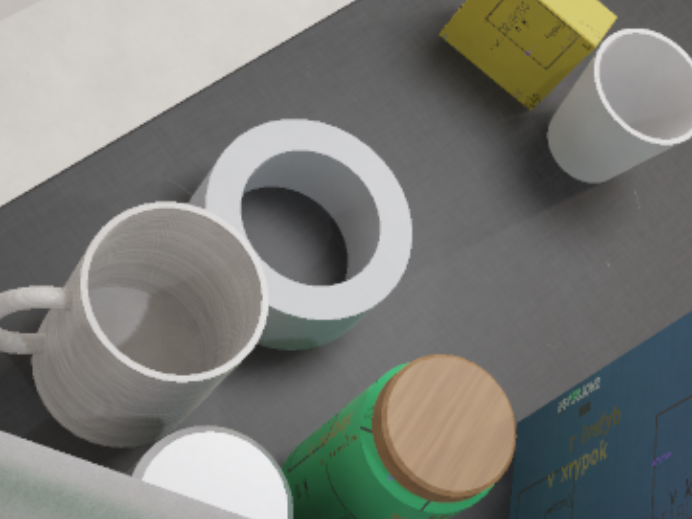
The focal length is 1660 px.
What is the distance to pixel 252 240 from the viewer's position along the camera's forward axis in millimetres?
897

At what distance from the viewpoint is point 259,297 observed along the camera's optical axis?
77.0cm

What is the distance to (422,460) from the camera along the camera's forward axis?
2.382 ft

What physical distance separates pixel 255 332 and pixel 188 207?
0.215 ft

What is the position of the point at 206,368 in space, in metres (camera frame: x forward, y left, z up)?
(0.842, 0.070, -0.054)

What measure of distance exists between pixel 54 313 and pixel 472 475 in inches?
8.31

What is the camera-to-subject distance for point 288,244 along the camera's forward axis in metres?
0.904

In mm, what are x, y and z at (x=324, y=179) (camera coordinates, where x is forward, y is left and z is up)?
(898, 11, 43)

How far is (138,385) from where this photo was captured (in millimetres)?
746

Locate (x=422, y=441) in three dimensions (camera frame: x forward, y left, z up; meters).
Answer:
(0.730, -0.034, -0.080)

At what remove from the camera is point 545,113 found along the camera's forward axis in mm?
999

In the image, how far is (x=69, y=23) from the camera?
1.747 metres

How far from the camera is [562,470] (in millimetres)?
842

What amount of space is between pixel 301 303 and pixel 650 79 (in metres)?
0.274

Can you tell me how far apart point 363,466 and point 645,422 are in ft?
0.443

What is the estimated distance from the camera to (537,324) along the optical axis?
0.942 metres
